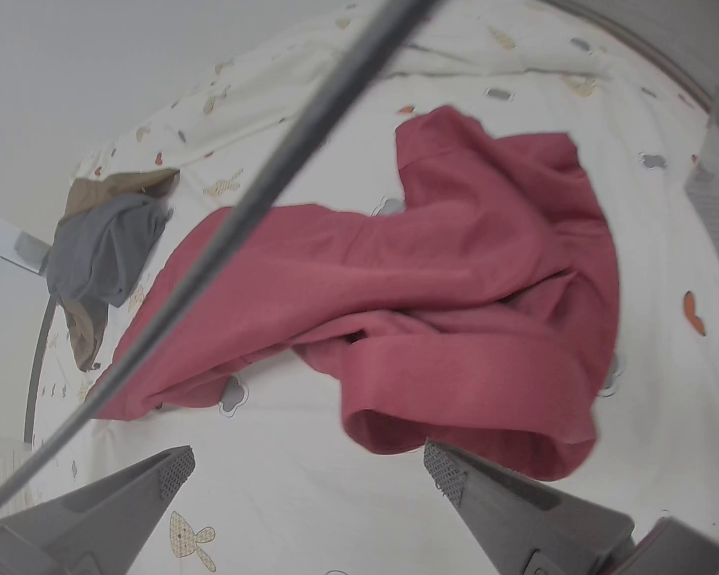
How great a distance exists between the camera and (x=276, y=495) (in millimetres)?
177

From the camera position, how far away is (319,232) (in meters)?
0.23

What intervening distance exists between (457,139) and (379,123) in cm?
20.4

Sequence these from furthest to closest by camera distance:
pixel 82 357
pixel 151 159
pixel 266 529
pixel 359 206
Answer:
pixel 151 159 → pixel 82 357 → pixel 359 206 → pixel 266 529

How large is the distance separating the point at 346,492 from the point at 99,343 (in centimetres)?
54.5

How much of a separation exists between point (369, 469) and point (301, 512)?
0.240 feet

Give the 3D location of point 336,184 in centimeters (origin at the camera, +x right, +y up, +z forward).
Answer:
(-2.6, 12.9, 31.9)

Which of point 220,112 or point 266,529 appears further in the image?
point 220,112

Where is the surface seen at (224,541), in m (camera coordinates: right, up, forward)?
(-0.125, -0.253, 0.161)

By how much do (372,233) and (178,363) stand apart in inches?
7.68

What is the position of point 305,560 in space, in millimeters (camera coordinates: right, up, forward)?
(-35, -230, 145)

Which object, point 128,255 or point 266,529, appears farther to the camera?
point 128,255

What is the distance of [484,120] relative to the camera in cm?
30.3

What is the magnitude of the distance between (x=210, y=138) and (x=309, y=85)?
0.26 m

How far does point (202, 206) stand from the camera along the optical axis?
0.40 metres

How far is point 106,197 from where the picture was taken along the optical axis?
1.159 ft

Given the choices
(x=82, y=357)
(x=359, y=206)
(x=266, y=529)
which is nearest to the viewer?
(x=266, y=529)

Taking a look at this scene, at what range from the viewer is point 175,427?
231 mm

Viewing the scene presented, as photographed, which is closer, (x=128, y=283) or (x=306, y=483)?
(x=306, y=483)

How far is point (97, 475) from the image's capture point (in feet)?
0.69

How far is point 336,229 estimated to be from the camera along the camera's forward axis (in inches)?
9.01

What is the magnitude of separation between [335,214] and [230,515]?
31.8 centimetres

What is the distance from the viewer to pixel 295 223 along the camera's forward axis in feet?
0.84
